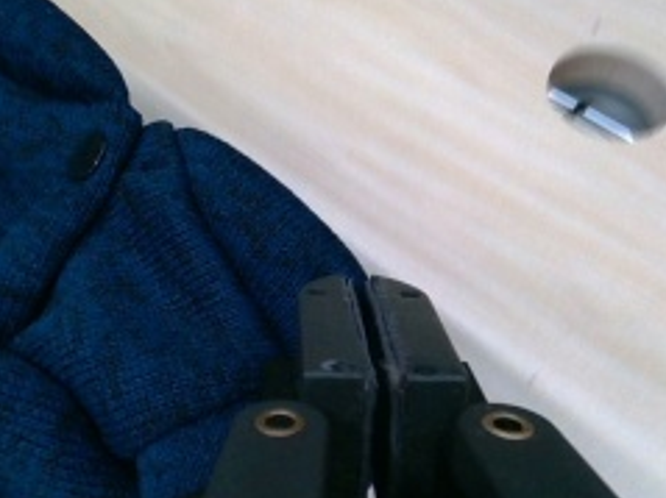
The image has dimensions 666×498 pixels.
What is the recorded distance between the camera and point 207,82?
244 millimetres

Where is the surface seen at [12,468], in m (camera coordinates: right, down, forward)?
(-0.065, 0.045, 0.117)

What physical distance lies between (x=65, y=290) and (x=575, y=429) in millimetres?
149

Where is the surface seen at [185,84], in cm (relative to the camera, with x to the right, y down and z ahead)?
(-5.9, -6.6, 24.3)

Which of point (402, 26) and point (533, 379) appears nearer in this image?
point (533, 379)

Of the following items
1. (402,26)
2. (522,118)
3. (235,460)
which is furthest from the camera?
(402,26)

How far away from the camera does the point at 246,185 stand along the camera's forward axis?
0.173 meters

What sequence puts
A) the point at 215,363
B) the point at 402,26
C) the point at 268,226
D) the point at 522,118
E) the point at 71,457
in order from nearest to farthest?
1. the point at 71,457
2. the point at 215,363
3. the point at 268,226
4. the point at 522,118
5. the point at 402,26

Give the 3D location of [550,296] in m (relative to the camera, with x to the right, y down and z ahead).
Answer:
(0.069, 0.015, 0.198)

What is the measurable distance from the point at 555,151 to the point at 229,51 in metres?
0.135

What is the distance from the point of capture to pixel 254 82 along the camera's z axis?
24.4cm

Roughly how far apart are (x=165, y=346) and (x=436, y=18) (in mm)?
191

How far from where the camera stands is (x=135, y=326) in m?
0.150

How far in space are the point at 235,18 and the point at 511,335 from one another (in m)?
0.176

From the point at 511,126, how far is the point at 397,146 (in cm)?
4.4

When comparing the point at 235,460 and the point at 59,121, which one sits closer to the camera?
the point at 235,460

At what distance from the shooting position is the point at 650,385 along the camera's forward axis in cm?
18.3

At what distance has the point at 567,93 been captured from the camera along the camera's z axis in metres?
0.245

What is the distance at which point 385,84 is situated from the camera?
0.803 ft

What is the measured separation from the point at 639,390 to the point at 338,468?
0.140 meters

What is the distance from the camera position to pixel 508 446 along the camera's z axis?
0.065 metres

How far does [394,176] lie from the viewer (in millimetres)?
221
